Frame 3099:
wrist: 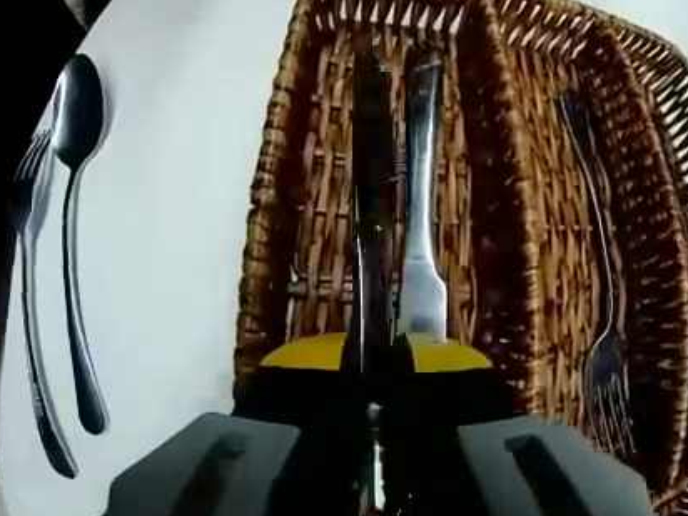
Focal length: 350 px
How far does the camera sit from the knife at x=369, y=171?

139 millimeters

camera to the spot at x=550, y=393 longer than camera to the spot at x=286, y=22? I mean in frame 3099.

nope

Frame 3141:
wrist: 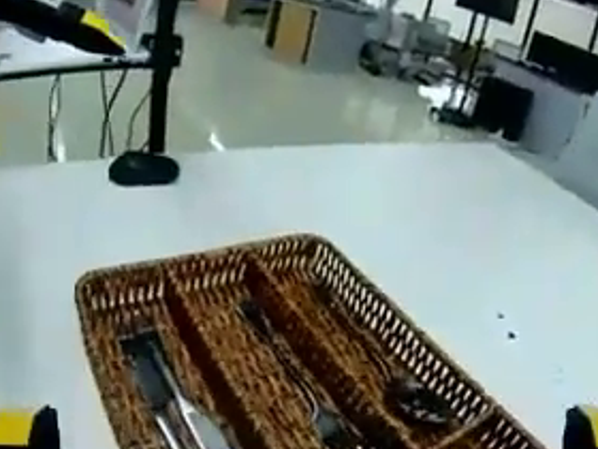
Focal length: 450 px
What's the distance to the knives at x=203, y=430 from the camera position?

297 millimeters

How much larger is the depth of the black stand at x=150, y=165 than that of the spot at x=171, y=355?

254 millimeters

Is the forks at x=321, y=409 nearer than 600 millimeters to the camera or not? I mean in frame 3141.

yep

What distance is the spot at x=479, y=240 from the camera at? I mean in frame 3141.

632 millimeters

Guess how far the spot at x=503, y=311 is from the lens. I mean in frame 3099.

115 millimeters

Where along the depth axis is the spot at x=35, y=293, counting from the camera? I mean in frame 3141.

383 millimeters

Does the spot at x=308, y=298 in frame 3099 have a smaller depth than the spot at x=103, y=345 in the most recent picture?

yep

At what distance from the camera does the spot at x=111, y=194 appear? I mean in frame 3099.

149 millimeters

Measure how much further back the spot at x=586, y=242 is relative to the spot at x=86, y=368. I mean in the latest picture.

371 millimeters

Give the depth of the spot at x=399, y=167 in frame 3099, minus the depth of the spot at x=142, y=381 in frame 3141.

-178 millimeters

